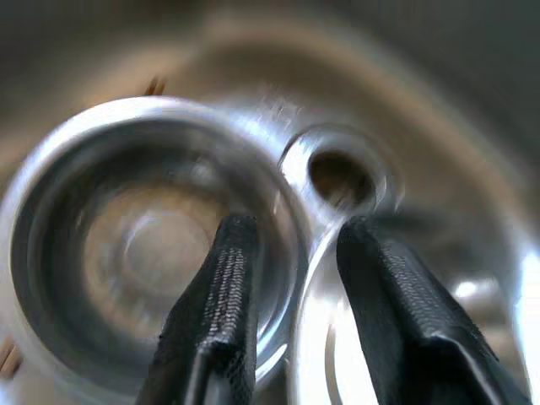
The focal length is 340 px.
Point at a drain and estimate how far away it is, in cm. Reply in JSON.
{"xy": [340, 180], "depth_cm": 28.4}
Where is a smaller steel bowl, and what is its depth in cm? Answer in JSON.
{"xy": [150, 207], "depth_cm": 22.7}
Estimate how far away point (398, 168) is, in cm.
29.7
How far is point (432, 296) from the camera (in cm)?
6.2
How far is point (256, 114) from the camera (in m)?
0.286
